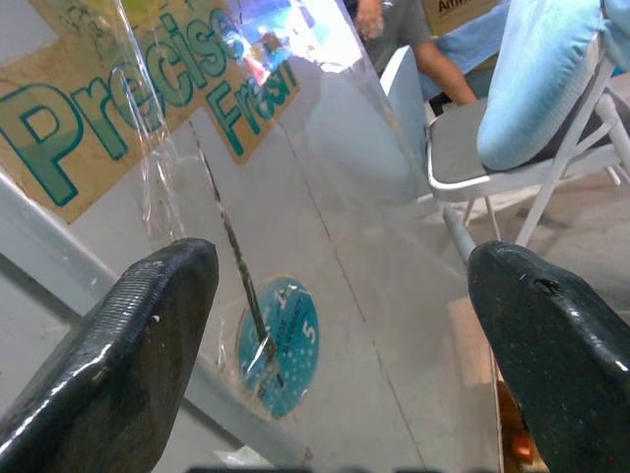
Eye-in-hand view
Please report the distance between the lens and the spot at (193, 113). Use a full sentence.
Relative to the camera, the spot at (193, 113) sits at a depth of 0.21 m.
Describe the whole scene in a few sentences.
A pale gray panel covered in clear plastic, with printed labels on it, fills the left and middle of the view between two black gripper fingers. On the right is a folding chair with a light blue padded item on it. Part of a person and some cardboard can be seen at the top.
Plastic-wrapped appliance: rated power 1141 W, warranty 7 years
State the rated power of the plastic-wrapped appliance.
The rated power of the plastic-wrapped appliance is 1141 W.
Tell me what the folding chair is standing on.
It is standing on a plain grayish floor.
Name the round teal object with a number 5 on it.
A sticker
